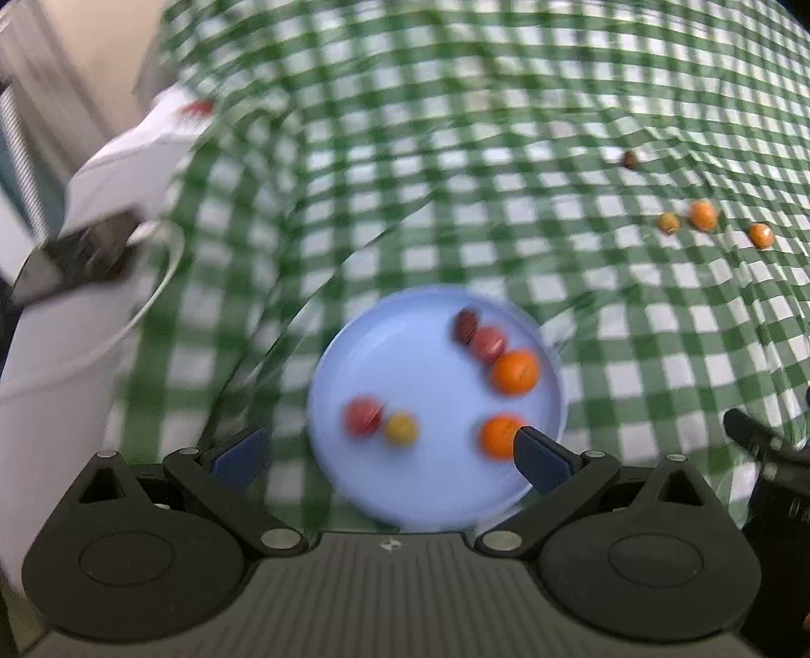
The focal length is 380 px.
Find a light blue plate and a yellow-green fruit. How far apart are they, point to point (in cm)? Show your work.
Light blue plate: at (398, 353), depth: about 32.4 cm
Yellow-green fruit: at (400, 428), depth: about 27.3 cm
Offset in the image plane: about 5.4 cm
Depth offset = 32.4 - 27.3 = 5.1 cm
Total distance = sqrt(offset in the image plane^2 + depth offset^2) = sqrt(5.4^2 + 5.1^2) = 7.4 cm
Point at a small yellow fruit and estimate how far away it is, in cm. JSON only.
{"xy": [667, 220], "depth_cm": 34.5}
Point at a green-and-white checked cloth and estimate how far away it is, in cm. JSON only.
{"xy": [383, 147], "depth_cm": 49.5}
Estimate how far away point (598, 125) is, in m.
0.45
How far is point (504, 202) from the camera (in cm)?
40.9
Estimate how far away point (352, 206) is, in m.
0.44
